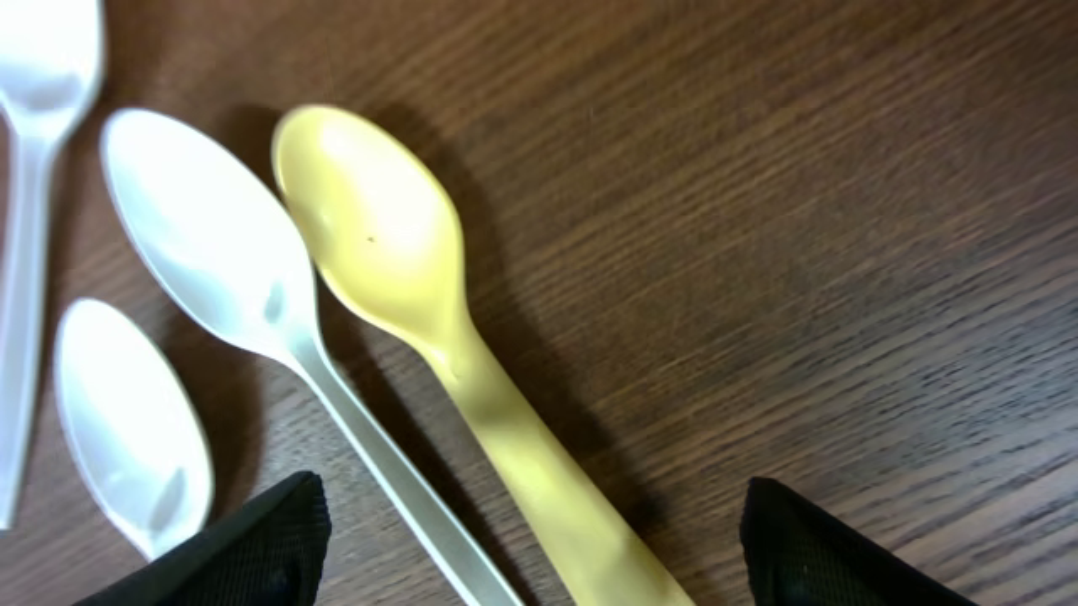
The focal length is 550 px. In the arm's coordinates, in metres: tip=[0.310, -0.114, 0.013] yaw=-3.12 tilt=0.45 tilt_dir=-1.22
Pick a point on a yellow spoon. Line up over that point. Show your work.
Yellow spoon: pixel (368, 202)
Where the gripper would land: (548, 467)
Offset right in the picture ~ -0.041 m
Offset up in the picture ~ 0.056 m
Picture right, in the arm's axes = (cos(yaw), sin(yaw)) = (cos(-3.12), sin(-3.12)) = (-1.000, -0.022)
Picture up, in the arm's axes = (-sin(yaw), cos(yaw)) = (0.022, -1.000)
Move = offset right * picture right + offset up * picture up = -0.041 * (-1.000, -0.022) + 0.056 * (0.022, -1.000) = (0.042, -0.055) m
Goal = tip + move = (0.310, -0.114) + (0.042, -0.055) = (0.352, -0.169) m
Length of the move = sqrt(0.042**2 + (-0.055)**2) = 0.069 m
Already lined up (within 0.02 m)? 0.069 >= 0.02, so no
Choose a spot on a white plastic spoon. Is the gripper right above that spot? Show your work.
White plastic spoon: pixel (208, 224)
Where the gripper would land: (548, 467)
Offset right in the picture ~ -0.081 m
Offset up in the picture ~ 0.052 m
Picture right, in the arm's axes = (cos(yaw), sin(yaw)) = (cos(-3.12), sin(-3.12)) = (-1.000, -0.022)
Picture up, in the arm's axes = (-sin(yaw), cos(yaw)) = (0.022, -1.000)
Move = offset right * picture right + offset up * picture up = -0.081 * (-1.000, -0.022) + 0.052 * (0.022, -1.000) = (0.082, -0.050) m
Goal = tip + move = (0.310, -0.114) + (0.082, -0.050) = (0.392, -0.164) m
Length of the move = sqrt(0.082**2 + (-0.050)**2) = 0.096 m
Lined up (within 0.02 m)? 0.096 >= 0.02, so no
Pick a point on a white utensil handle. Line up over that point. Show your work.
White utensil handle: pixel (31, 152)
Where the gripper would land: (548, 467)
Offset right in the picture ~ -0.135 m
Offset up in the picture ~ 0.072 m
Picture right, in the arm's axes = (cos(yaw), sin(yaw)) = (cos(-3.12), sin(-3.12)) = (-1.000, -0.022)
Picture up, in the arm's axes = (-sin(yaw), cos(yaw)) = (0.022, -1.000)
Move = offset right * picture right + offset up * picture up = -0.135 * (-1.000, -0.022) + 0.072 * (0.022, -1.000) = (0.137, -0.069) m
Goal = tip + move = (0.310, -0.114) + (0.137, -0.069) = (0.447, -0.183) m
Length of the move = sqrt(0.137**2 + (-0.069)**2) = 0.153 m
Already lined up (within 0.02 m)? 0.153 >= 0.02, so no
